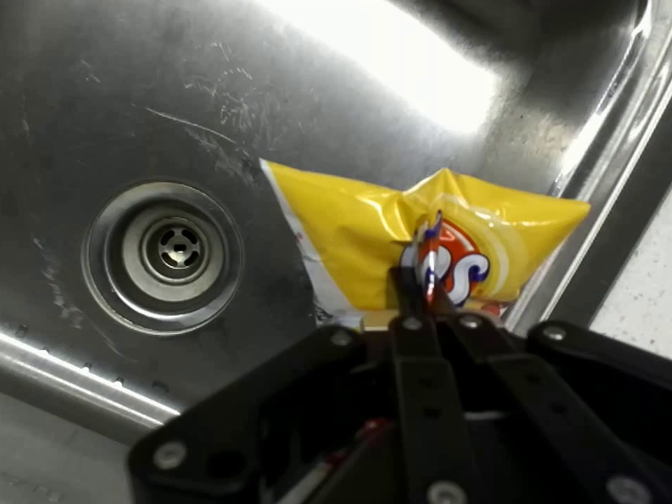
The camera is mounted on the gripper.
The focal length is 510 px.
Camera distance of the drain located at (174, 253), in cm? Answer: 38.3 cm, roughly.
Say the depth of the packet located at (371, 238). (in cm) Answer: Depth: 16.2 cm.
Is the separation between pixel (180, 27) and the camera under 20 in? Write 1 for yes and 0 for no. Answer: 1
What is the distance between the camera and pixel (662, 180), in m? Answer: It's about 0.267 m away.
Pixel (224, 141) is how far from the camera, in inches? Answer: The camera is 14.3 in from pixel (224, 141).
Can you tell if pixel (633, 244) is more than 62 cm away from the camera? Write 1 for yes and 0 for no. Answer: 0
